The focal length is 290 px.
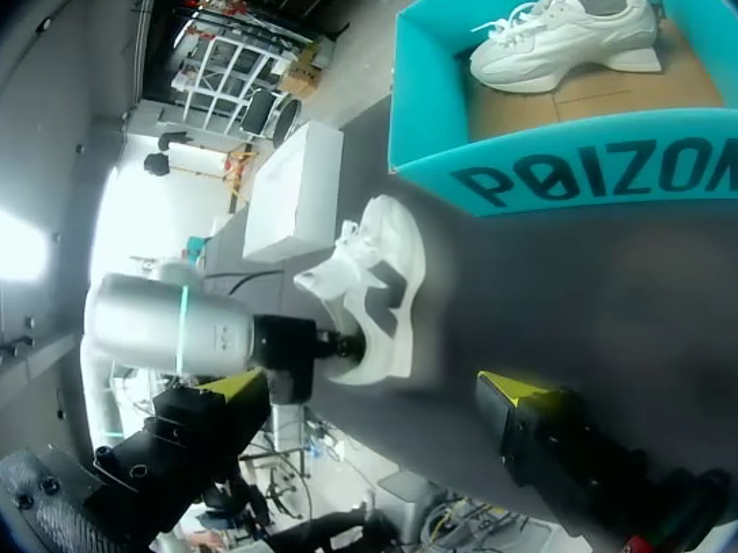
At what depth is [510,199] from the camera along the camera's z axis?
27.2 centimetres

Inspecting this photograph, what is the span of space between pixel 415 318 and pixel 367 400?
0.616 feet

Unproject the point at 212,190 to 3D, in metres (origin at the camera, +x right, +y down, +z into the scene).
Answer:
(-2.648, -1.434, 4.194)

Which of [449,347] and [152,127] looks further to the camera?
[152,127]

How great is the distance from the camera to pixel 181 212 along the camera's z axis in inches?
152.12

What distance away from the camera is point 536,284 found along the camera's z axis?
0.286 metres

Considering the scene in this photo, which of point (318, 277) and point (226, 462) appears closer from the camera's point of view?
point (226, 462)

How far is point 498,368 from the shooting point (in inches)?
12.22

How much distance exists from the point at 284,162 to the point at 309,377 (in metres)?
0.628

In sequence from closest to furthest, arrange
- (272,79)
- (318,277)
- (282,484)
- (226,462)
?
(226,462) < (318,277) < (282,484) < (272,79)

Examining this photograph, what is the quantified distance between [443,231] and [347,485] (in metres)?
2.060

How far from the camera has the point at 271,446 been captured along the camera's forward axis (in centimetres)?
194.3

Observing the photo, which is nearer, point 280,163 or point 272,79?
point 280,163

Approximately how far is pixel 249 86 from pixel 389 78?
2.553 m

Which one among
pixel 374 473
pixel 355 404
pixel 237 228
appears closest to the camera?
pixel 355 404

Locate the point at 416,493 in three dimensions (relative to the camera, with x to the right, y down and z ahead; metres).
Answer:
(0.194, 0.920, 0.946)

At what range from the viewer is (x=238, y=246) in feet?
4.234

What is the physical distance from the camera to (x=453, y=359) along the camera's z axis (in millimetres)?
362

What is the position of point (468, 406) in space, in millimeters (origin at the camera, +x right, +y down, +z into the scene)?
(129, 172, 334)

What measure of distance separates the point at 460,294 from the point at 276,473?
131.10 inches

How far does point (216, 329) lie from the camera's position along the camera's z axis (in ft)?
0.842

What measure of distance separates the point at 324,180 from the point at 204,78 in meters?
4.203

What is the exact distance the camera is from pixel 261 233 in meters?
0.796
